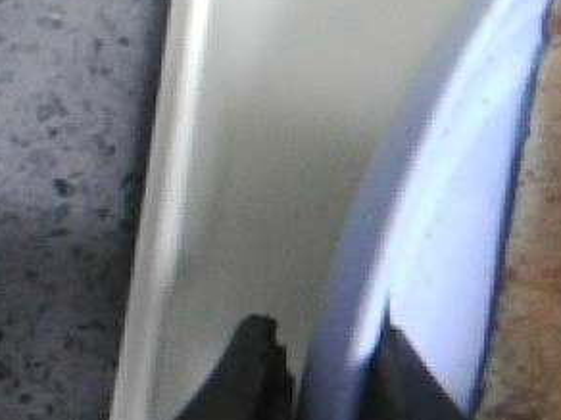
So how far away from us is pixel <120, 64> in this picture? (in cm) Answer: around 16.0 cm
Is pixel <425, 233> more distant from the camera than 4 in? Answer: yes
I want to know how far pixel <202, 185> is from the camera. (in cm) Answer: around 16.6 cm
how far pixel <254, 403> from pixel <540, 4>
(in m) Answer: around 0.100 m
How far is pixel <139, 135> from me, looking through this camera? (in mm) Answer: around 161 mm
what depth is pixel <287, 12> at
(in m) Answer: around 0.184 m
